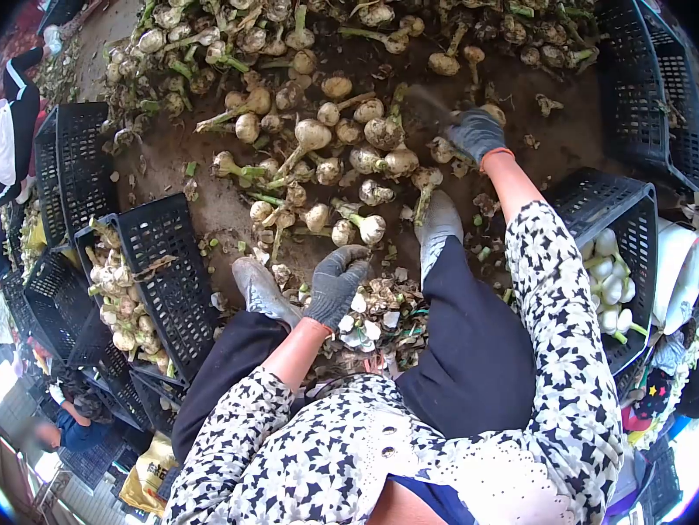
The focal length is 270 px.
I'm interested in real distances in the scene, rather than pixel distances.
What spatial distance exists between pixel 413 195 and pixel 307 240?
0.815 feet

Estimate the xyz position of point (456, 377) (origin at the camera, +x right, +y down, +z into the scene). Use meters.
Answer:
(0.088, 0.095, 0.195)

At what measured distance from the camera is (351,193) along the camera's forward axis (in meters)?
0.520

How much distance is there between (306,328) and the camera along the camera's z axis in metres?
0.342

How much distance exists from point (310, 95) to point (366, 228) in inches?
11.20

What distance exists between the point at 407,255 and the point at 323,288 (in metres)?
0.269

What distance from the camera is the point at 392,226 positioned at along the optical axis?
0.538m

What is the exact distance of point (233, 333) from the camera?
1.639ft

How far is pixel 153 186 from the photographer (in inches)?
23.80

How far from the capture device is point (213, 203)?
0.586m

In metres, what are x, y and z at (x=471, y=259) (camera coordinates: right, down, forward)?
(0.266, -0.006, 0.541)

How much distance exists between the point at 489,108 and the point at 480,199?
193mm

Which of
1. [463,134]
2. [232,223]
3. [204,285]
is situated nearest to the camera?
[463,134]

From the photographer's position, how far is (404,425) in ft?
0.660

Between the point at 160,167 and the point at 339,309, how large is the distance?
64.2 centimetres

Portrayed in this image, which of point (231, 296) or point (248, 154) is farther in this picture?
point (231, 296)

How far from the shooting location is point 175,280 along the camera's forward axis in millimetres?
556

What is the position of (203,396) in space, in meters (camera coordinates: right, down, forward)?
(-0.256, 0.233, 0.376)

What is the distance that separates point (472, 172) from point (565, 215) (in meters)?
0.213

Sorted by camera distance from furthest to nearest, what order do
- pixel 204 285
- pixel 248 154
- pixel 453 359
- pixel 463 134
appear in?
pixel 204 285
pixel 248 154
pixel 463 134
pixel 453 359

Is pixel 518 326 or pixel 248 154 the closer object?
pixel 518 326

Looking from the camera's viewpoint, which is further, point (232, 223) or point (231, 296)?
point (231, 296)

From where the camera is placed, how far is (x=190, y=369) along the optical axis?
0.555m
